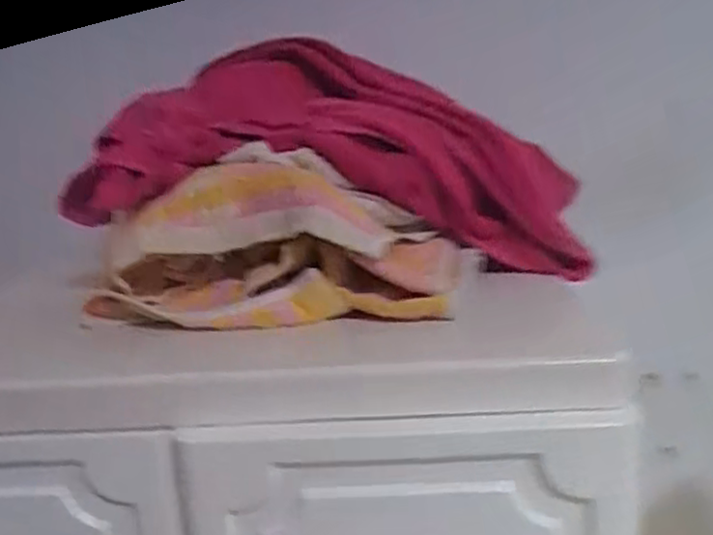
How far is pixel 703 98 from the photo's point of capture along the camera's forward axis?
50.4cm

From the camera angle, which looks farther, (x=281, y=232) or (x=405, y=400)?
(x=281, y=232)

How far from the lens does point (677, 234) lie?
646mm

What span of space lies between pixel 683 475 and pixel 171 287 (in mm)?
594

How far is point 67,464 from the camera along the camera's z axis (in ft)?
1.261

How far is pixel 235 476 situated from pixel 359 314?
130 millimetres

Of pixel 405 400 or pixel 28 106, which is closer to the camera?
pixel 405 400

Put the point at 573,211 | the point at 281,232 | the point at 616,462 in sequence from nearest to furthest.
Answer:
the point at 616,462 < the point at 281,232 < the point at 573,211

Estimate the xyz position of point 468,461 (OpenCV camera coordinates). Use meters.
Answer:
(0.057, 0.099, 0.354)

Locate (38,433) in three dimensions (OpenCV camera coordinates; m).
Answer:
(-0.175, 0.091, 0.382)

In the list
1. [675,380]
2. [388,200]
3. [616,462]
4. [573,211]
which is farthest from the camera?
[675,380]

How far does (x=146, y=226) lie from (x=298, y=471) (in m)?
0.221

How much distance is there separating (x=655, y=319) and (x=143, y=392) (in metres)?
0.562

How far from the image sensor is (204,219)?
0.472 m

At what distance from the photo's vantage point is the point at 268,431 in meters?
0.364

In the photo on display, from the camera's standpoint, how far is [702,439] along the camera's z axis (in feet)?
2.457

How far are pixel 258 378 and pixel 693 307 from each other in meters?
0.526

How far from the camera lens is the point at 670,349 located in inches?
29.33

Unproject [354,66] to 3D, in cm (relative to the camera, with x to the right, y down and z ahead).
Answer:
(-0.2, -15.4, 52.9)

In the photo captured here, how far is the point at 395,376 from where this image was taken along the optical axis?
35.6cm

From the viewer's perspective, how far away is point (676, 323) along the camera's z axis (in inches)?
28.61

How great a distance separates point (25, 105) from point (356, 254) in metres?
0.315

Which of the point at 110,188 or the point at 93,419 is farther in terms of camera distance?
the point at 110,188
